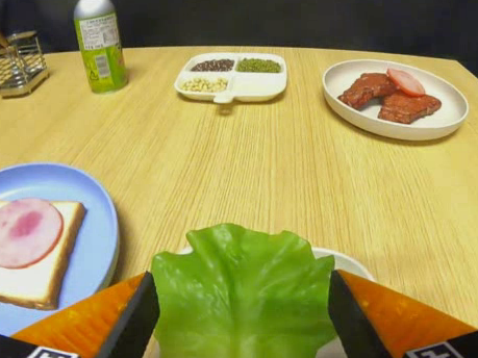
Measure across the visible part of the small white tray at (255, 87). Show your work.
Physical size ≈ 16.2 cm
Opposite edges: (176, 78), (286, 78)
Size in pixels = 286 - 176 = 110 px
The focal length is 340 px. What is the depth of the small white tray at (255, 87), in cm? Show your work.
Distance from the camera = focal length * physical size / size in pixels = 340 * 16.2 / 110 = 50.1 cm
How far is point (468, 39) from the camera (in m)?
0.613
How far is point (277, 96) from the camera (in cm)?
46.9
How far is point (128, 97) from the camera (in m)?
0.473
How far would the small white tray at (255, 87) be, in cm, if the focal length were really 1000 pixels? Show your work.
Distance from the camera = focal length * physical size / size in pixels = 1000 * 16.2 / 110 = 147.3 cm
